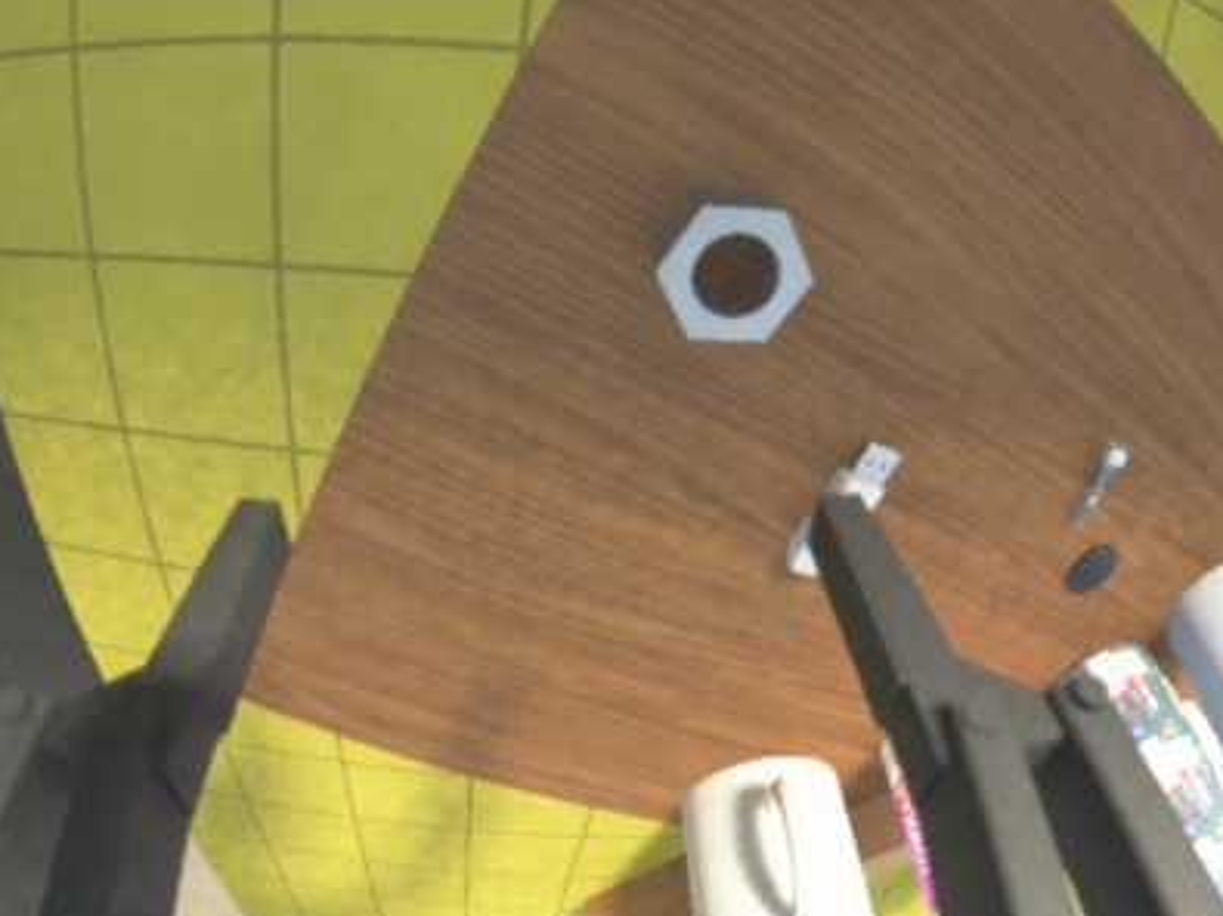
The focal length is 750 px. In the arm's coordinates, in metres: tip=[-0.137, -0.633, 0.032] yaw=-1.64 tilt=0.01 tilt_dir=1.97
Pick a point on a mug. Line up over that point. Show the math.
Mug: at (760, 886)
Spot straight below the gripper: (551, 272)
Offset right in the image ≈ 0.082 m
Offset up in the image ≈ -0.226 m
Image right, in the arm's axes = (cos(yaw), sin(yaw)) = (cos(-1.64), sin(-1.64)) = (-0.069, -0.998)
Image up, in the arm's axes = (-sin(yaw), cos(yaw)) = (0.998, -0.069)
Move = offset right × image right + offset up × image up = 0.082 × (-0.069, -0.998) + (-0.226) × (0.998, -0.069) = (-0.231, -0.066) m
Target = tip + move = (-0.137, -0.633) + (-0.231, -0.066) = (-0.368, -0.699) m
Length of the move = √((-0.231)² + (-0.066)²) = 0.240 m
Lined up already (within 0.02 m)? 0.240 ≥ 0.02, so no
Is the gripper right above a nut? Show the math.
Nut: at (747, 298)
Spot straight below the gripper: (551, 272)
Offset right in the image ≈ 0.047 m
Offset up in the image ≈ -0.003 m
Image right, in the arm's axes = (cos(yaw), sin(yaw)) = (cos(-1.64), sin(-1.64)) = (-0.069, -0.998)
Image up, in the arm's axes = (-sin(yaw), cos(yaw)) = (0.998, -0.069)
Move = offset right × image right + offset up × image up = 0.047 × (-0.069, -0.998) + (-0.003) × (0.998, -0.069) = (-0.006, -0.047) m
Target = tip + move = (-0.137, -0.633) + (-0.006, -0.047) = (-0.143, -0.680) m
Length of the move = √((-0.006)² + (-0.047)²) = 0.047 m
Lined up (within 0.02 m)? 0.047 ≥ 0.02, so no
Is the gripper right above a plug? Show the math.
Plug: at (846, 478)
Spot straight below the gripper: (551, 272)
Offset right in the image ≈ 0.085 m
Offset up in the image ≈ -0.058 m
Image right, in the arm's axes = (cos(yaw), sin(yaw)) = (cos(-1.64), sin(-1.64)) = (-0.069, -0.998)
Image up, in the arm's axes = (-sin(yaw), cos(yaw)) = (0.998, -0.069)
Move = offset right × image right + offset up × image up = 0.085 × (-0.069, -0.998) + (-0.058) × (0.998, -0.069) = (-0.064, -0.081) m
Target = tip + move = (-0.137, -0.633) + (-0.064, -0.081) = (-0.201, -0.714) m
Length of the move = √((-0.064)² + (-0.081)²) = 0.103 m
Lined up (within 0.02 m)? 0.103 ≥ 0.02, so no
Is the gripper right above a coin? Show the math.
Coin: at (1091, 567)
Spot straight below the gripper: (551, 272)
Offset right in the image ≈ 0.212 m
Offset up in the image ≈ -0.115 m
Image right, in the arm's axes = (cos(yaw), sin(yaw)) = (cos(-1.64), sin(-1.64)) = (-0.069, -0.998)
Image up, in the arm's axes = (-sin(yaw), cos(yaw)) = (0.998, -0.069)
Move = offset right × image right + offset up × image up = 0.212 × (-0.069, -0.998) + (-0.115) × (0.998, -0.069) = (-0.129, -0.204) m
Target = tip + move = (-0.137, -0.633) + (-0.129, -0.204) = (-0.266, -0.837) m
Length of the move = √((-0.129)² + (-0.204)²) = 0.241 m
Lined up (within 0.02 m)? 0.241 ≥ 0.02, so no
